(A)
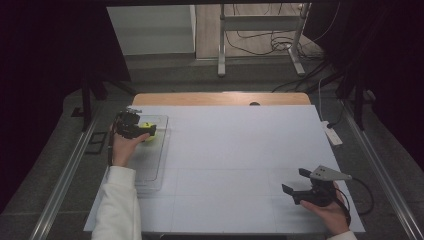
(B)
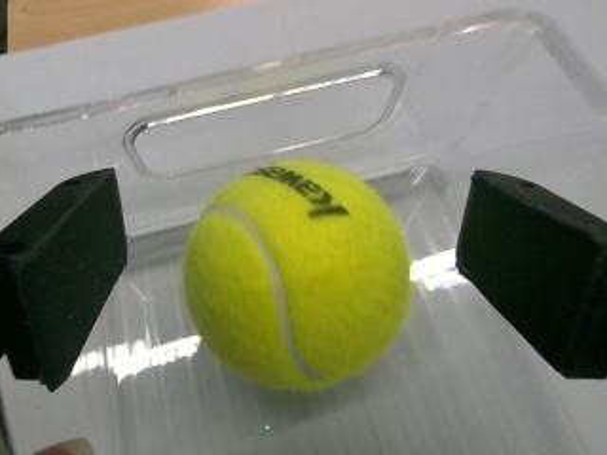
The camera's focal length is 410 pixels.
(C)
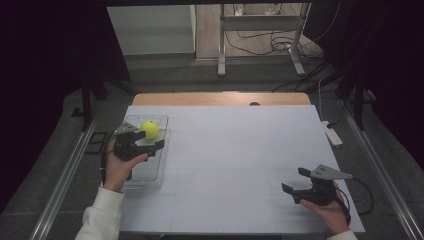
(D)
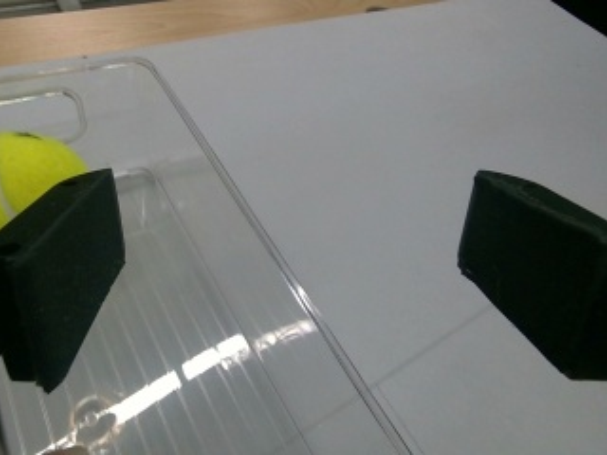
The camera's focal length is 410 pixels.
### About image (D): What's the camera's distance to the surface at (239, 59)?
33.9 centimetres

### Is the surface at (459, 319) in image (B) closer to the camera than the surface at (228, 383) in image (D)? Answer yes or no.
yes

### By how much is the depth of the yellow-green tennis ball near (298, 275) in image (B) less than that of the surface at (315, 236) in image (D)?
14.2 centimetres

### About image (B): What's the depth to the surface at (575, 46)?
22.0 centimetres

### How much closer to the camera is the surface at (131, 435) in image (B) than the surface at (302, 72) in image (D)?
21.2 centimetres

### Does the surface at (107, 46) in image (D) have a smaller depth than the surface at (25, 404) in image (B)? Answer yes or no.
no

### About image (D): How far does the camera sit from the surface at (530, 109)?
40.8 centimetres

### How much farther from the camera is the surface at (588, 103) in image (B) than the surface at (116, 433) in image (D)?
4.4 centimetres

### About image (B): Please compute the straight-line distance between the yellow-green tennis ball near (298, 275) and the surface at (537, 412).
10.3 centimetres

